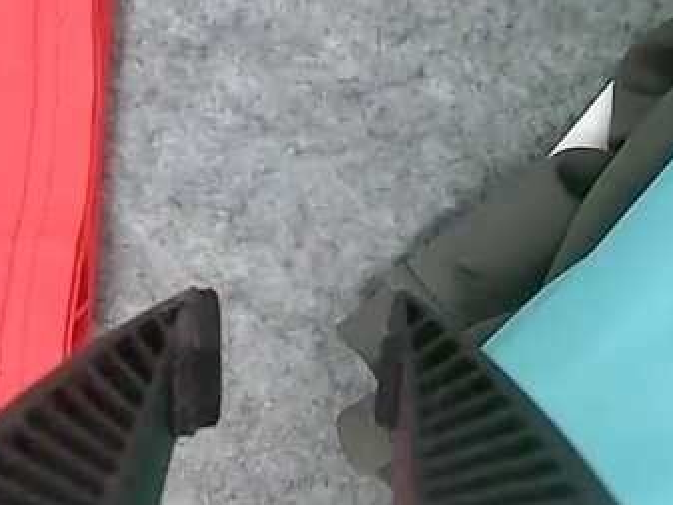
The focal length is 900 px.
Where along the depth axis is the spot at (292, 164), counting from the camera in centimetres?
Depth: 24.9 cm.
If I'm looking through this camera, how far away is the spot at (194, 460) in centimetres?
Maybe 26.6 cm.
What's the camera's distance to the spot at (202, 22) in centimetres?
About 23.8 cm.
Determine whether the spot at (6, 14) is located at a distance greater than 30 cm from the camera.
No.
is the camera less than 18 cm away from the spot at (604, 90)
No.
